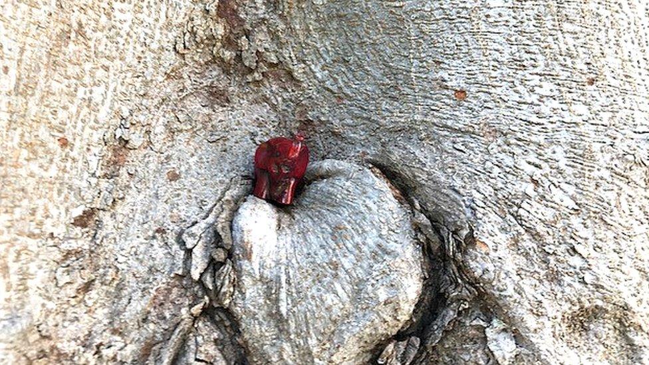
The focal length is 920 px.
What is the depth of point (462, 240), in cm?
59.4
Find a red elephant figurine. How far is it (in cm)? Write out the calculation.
Location: (280, 168)
Opposite edges: (268, 199), (296, 135)
Span in pixels = √((296 − 268)² + (199 − 135)²) = 70 px
Actual span ≈ 4.8 cm
Depth = focal length × actual span / span in pixels = 920 × 4.8 / 70 = 63.1 cm
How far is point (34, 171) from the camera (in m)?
0.574
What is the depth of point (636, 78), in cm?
60.3
